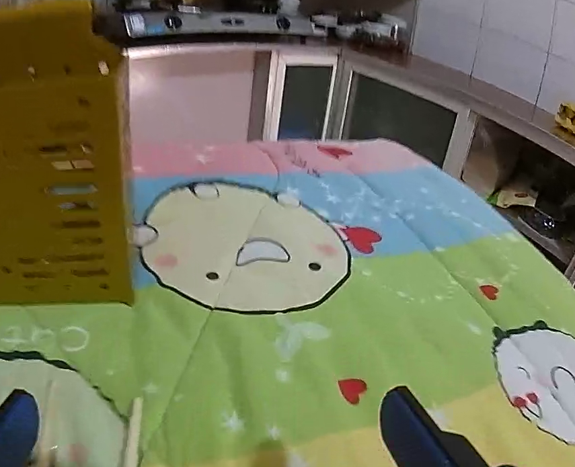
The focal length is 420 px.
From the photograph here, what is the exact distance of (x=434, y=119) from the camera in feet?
4.121

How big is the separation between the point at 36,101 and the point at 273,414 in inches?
6.85

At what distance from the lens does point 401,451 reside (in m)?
0.094

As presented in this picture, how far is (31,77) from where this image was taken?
20.3cm

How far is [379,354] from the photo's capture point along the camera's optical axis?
0.678ft

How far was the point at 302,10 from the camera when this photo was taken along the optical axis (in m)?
1.847

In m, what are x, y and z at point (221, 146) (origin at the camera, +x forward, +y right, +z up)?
(0.397, -0.062, 0.085)

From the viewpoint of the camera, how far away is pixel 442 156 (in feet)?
4.211

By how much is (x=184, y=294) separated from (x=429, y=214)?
0.215 meters

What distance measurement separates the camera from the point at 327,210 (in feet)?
1.054

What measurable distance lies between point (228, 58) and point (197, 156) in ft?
3.246

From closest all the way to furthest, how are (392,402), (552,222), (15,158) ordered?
(392,402) < (15,158) < (552,222)

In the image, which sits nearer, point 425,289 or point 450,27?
point 425,289

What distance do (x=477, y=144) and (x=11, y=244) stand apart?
131.2 cm

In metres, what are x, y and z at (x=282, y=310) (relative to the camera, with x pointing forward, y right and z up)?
(0.225, -0.003, -0.042)

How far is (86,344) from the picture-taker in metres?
0.188

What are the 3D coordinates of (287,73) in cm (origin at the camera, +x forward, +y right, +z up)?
(134.9, 1.6, 54.6)

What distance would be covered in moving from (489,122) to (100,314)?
50.09 inches

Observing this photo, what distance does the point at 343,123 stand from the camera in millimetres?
1555

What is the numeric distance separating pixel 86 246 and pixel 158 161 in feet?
0.544

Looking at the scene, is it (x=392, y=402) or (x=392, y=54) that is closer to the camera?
(x=392, y=402)

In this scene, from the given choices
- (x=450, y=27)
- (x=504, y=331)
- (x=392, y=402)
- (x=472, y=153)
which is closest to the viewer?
(x=392, y=402)
